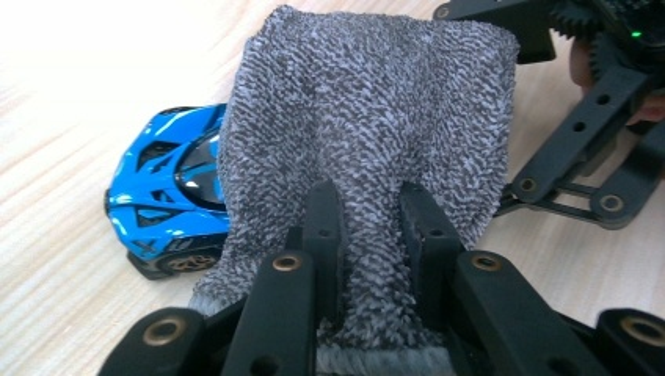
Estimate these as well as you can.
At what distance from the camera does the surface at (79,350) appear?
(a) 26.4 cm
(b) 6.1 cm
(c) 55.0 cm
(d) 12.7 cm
(d) 12.7 cm
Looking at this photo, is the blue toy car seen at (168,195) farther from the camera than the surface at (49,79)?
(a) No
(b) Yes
(a) No
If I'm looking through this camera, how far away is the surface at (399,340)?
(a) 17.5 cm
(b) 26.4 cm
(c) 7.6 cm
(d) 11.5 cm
(c) 7.6 cm
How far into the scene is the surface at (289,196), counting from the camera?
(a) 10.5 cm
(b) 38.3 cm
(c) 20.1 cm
(a) 10.5 cm
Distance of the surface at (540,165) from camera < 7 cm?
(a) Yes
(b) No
(b) No
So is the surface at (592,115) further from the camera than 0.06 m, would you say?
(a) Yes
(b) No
(a) Yes
